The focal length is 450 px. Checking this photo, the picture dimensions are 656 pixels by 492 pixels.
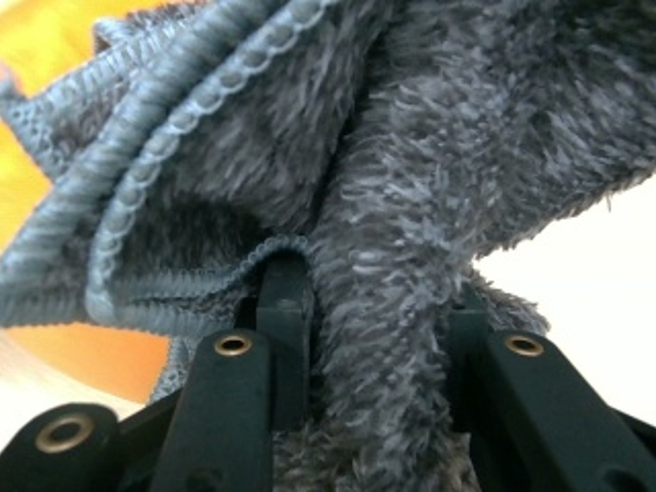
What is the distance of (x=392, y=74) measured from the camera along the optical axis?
0.076 meters

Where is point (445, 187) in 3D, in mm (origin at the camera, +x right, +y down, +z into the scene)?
(20, -10, 76)

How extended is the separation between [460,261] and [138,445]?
6.0 centimetres

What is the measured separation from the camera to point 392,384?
0.234 feet

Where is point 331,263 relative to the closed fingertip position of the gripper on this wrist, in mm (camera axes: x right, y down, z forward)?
(-5, -3, -33)

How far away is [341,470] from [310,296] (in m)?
0.030

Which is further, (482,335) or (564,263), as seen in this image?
(564,263)

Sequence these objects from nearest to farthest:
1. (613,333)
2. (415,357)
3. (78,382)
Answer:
(415,357), (78,382), (613,333)

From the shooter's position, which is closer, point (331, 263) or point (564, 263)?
point (331, 263)

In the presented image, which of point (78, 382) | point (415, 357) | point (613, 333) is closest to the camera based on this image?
point (415, 357)

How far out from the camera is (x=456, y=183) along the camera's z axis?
7.7 cm

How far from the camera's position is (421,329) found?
73mm

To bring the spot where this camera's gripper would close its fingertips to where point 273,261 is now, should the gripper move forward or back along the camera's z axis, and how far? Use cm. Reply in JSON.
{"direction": "back", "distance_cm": 2.4}

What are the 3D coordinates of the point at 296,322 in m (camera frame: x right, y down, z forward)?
(-0.005, 0.013, 0.073)

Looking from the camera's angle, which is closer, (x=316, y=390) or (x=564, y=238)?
(x=316, y=390)

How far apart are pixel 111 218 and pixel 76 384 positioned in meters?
0.134

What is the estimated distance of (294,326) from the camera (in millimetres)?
73

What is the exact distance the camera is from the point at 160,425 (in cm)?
6.6

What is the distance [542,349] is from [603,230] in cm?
18.1

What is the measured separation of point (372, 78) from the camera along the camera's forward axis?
0.078 metres

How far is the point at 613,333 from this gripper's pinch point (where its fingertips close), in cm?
15.8

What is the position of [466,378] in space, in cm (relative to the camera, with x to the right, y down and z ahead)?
(2.4, 2.3, 7.7)

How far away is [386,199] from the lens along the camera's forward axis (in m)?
0.075

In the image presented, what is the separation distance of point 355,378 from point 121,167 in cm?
4.9

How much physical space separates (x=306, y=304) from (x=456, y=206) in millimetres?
31

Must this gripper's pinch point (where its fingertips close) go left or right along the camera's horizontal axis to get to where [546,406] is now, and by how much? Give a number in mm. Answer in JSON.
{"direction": "right", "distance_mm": 23}

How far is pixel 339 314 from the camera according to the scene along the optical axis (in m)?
0.077
